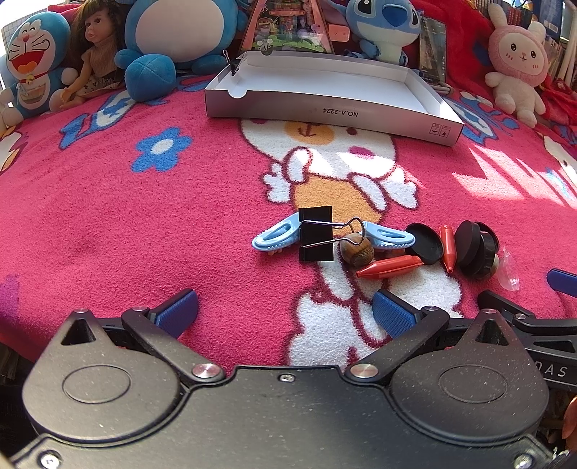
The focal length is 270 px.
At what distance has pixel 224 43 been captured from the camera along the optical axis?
37.7 centimetres

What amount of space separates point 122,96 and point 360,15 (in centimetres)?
42.6

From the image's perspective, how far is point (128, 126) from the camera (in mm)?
273

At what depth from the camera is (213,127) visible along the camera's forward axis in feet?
0.877

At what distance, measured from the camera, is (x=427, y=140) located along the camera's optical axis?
0.275 metres

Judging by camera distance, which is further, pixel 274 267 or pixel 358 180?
pixel 358 180

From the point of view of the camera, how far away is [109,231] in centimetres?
17.2

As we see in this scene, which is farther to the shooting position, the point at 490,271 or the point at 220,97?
the point at 220,97

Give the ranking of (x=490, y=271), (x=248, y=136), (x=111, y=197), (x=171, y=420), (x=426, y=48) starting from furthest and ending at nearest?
(x=426, y=48)
(x=248, y=136)
(x=111, y=197)
(x=490, y=271)
(x=171, y=420)

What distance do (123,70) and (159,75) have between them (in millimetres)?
167

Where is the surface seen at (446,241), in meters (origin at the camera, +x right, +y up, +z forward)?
(0.116, -0.011, 0.171)

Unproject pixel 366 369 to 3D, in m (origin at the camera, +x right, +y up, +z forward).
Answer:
(0.020, -0.037, 0.060)

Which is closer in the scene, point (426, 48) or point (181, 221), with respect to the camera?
point (181, 221)

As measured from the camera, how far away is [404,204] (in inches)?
8.01

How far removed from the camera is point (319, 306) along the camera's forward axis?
14.5cm

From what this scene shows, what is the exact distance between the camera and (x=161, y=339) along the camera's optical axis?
0.072 m

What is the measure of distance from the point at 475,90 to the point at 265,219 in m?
0.610

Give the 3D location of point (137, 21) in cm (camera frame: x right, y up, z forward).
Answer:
(-23.5, 32.5, 28.2)

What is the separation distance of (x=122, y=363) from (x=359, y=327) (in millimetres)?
120

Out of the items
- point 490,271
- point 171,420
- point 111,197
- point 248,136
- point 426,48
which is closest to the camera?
point 171,420

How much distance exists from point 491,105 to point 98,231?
703 millimetres

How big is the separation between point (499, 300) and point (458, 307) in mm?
31

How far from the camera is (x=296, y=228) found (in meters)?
0.165
